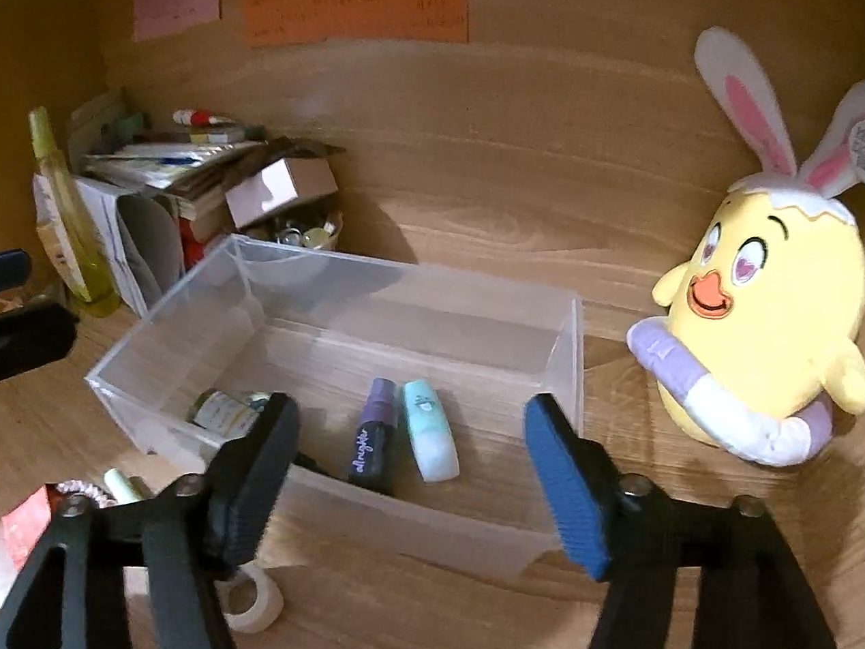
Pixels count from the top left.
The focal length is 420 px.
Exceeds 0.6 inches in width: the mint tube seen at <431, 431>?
Yes.

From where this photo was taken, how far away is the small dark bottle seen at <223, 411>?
8.6 inches.

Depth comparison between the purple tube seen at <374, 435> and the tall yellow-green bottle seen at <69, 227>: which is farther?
The tall yellow-green bottle.

